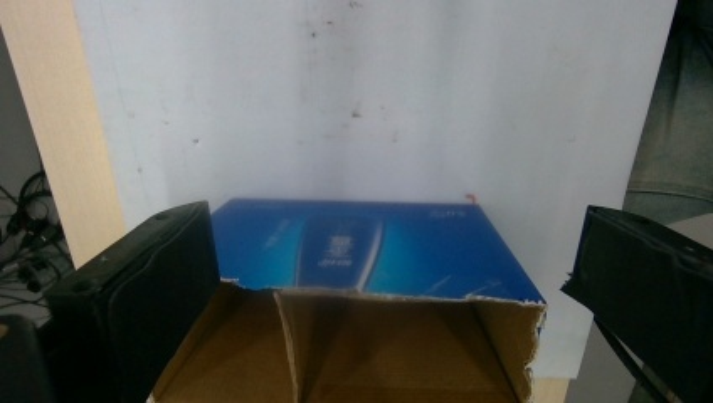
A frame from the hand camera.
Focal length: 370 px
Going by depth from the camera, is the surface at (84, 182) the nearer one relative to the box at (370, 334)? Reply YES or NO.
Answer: NO
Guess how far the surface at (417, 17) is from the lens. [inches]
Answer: 11.9
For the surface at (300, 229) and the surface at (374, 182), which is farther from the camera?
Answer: surface at (374, 182)
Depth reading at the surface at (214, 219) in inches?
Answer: 12.1
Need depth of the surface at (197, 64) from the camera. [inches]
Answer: 12.8
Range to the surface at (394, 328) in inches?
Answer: 12.5
